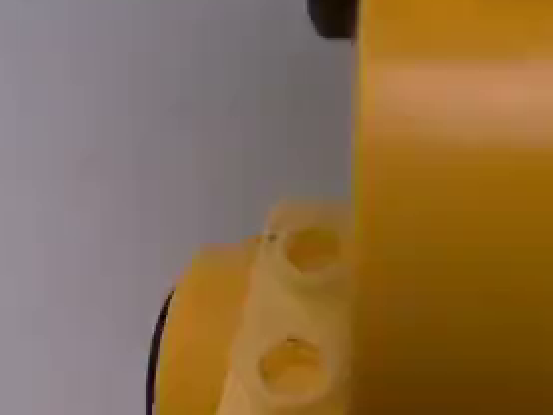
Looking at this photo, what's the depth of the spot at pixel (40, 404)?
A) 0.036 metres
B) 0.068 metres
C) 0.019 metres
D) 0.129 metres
D

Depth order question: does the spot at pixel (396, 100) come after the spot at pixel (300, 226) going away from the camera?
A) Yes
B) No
B

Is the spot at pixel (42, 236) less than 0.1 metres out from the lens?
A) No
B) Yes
A

